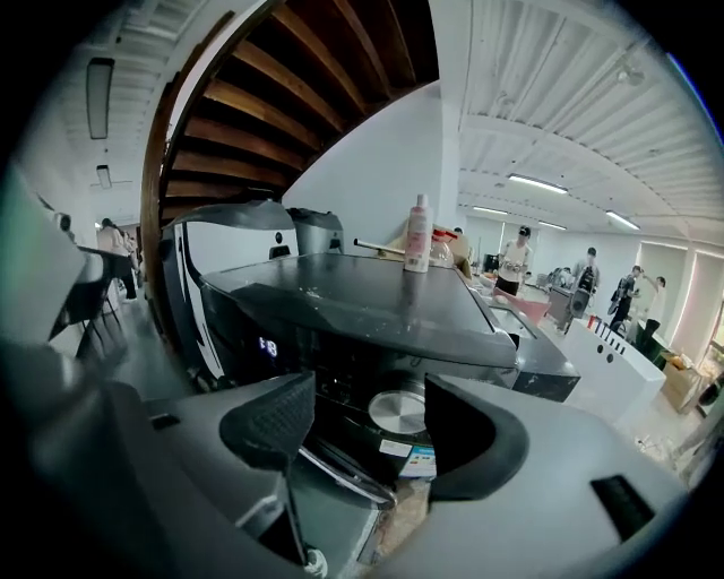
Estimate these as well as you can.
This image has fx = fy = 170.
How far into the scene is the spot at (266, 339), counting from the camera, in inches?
8.1
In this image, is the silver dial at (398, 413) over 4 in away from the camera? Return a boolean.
True
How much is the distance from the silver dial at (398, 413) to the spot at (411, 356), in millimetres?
57
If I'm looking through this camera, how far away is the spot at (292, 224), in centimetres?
82.8
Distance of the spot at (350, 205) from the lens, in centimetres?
154.8
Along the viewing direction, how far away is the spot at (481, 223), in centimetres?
456.5
